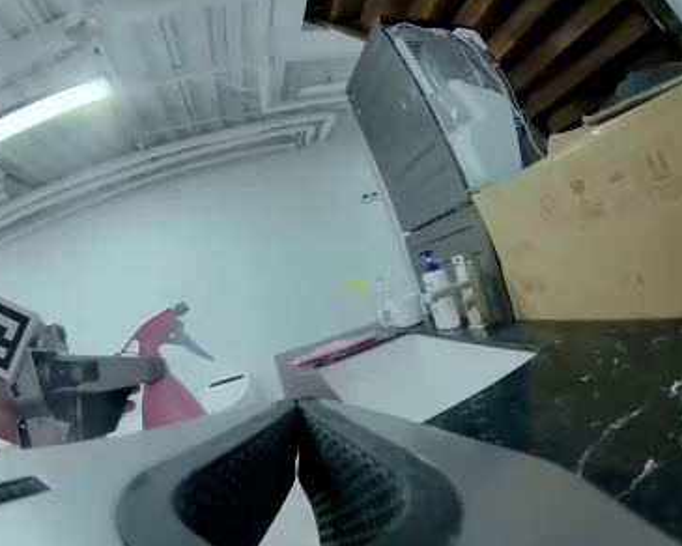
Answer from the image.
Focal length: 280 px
> Who's closer to the camera, the spot at pixel (436, 316) or the bottle seen at (159, 384)?
bottle seen at (159, 384)
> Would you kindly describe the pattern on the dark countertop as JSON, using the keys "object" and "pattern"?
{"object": "dark countertop", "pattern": "white marble-like veins"}
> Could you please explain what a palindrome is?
A palindrome is a word or phrase that reads the same forwards and backwards, such as "level".
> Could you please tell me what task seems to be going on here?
Handling a spray bottle near a sink
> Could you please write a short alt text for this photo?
A gripper's view of a sink area with a pink spray bottle, a cardboard box and a white wall.
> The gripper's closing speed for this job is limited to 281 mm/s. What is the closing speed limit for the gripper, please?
281 mm/s
> Give me the depth of the spot at pixel (283, 148). Use meters. Leave out the unit.
2.72
